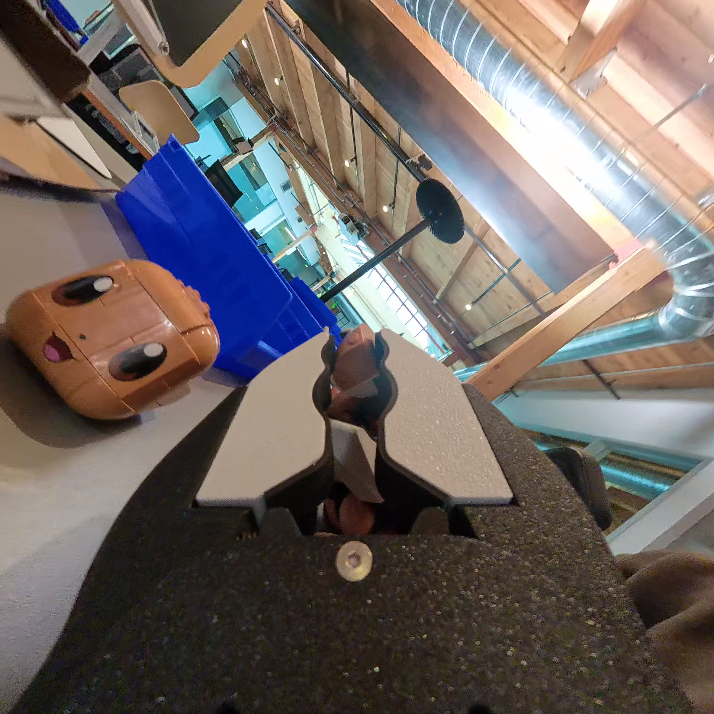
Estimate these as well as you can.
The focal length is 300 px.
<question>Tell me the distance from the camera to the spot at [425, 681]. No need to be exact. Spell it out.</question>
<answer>four centimetres</answer>
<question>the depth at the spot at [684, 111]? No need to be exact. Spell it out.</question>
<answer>one hundred eighty-one centimetres</answer>
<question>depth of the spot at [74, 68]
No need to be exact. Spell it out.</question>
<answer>twenty-seven centimetres</answer>
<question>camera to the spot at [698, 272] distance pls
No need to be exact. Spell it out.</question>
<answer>one hundred fifty-four centimetres</answer>
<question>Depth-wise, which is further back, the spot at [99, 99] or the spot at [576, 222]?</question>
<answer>the spot at [576, 222]</answer>
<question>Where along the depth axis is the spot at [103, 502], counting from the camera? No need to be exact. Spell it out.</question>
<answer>twelve centimetres</answer>
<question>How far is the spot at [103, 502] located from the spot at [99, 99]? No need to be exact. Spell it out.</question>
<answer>one hundred ninety-seven centimetres</answer>
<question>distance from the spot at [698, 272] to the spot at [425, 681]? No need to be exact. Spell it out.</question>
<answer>two hundred thirty-five centimetres</answer>
